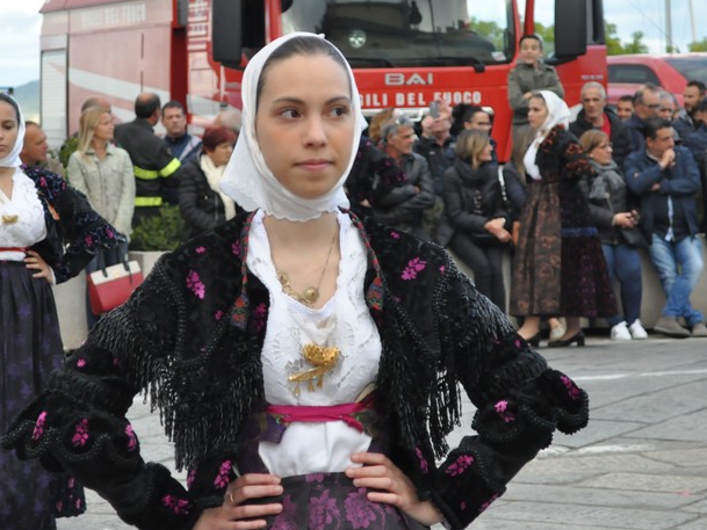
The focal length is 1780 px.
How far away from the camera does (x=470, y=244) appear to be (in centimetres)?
1407

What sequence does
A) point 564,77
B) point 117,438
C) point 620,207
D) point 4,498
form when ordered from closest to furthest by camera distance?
point 117,438 → point 4,498 → point 620,207 → point 564,77

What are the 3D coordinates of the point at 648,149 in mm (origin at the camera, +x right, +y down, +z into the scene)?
(2384, -940, 14428)

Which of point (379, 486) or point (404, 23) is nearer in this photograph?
point (379, 486)

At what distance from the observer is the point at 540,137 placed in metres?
13.3

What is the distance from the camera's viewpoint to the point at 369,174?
31.3ft

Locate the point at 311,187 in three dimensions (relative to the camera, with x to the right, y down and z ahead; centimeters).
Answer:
(-7, -14, 309)

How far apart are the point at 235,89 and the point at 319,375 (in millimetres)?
13953

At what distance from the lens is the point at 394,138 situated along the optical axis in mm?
13738

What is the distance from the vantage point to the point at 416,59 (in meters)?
16.5

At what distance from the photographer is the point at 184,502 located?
3.11 metres

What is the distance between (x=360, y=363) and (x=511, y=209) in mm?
10992

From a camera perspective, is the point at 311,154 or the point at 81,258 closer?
the point at 311,154

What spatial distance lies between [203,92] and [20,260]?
1074 centimetres

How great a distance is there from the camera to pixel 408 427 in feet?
10.3

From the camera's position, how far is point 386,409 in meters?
3.17

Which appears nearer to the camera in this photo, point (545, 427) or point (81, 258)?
point (545, 427)

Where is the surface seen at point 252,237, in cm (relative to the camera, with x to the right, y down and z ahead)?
(-18, -5, 323)

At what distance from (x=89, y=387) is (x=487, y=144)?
11.0m

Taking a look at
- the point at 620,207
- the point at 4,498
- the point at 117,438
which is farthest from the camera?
the point at 620,207

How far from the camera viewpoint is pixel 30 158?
9820 mm

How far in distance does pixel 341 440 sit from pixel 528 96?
11580mm

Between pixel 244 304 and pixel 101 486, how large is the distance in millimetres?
401
